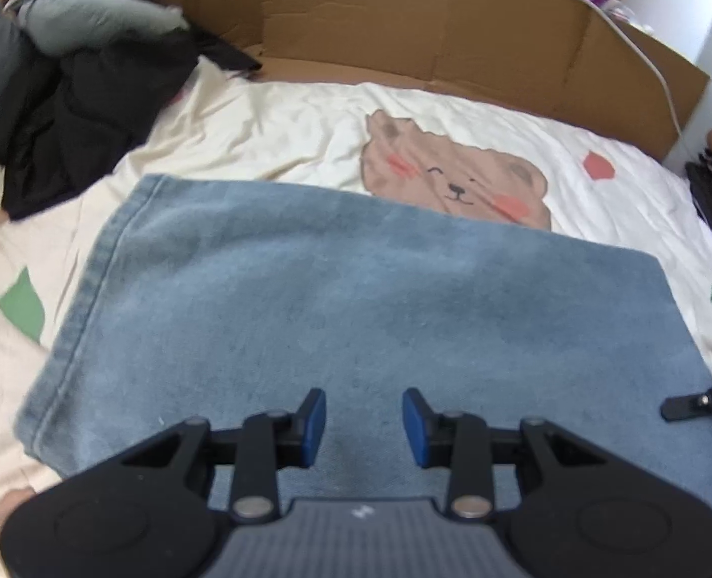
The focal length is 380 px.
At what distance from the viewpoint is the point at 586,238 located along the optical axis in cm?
32.2

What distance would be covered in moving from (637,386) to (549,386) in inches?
3.57

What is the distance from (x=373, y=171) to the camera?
0.33 meters

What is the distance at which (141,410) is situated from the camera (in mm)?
156

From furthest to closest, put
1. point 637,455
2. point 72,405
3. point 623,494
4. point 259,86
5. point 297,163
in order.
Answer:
point 259,86 → point 297,163 → point 637,455 → point 72,405 → point 623,494

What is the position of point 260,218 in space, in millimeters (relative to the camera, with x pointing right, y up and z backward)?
(-62, 47, -236)

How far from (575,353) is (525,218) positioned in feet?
0.47

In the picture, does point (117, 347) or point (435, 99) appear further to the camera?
point (435, 99)

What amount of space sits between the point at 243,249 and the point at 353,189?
0.414 feet

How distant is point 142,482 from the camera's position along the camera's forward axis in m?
0.06

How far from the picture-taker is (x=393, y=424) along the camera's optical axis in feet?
0.63

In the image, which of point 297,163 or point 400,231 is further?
point 297,163

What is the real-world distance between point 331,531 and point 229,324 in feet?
0.52

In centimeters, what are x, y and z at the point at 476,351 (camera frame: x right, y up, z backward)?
(7.7, -3.9, -22.6)

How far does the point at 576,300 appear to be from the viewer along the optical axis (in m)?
0.26

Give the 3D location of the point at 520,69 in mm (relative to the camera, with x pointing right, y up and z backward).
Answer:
(250, 343, -462)

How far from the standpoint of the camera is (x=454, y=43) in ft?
1.53

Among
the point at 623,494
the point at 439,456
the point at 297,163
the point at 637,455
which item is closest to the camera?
the point at 623,494

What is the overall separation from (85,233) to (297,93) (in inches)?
11.65

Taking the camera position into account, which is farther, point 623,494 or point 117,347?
point 117,347

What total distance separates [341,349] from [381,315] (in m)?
0.03

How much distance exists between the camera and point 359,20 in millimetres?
473

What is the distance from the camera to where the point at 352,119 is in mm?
380
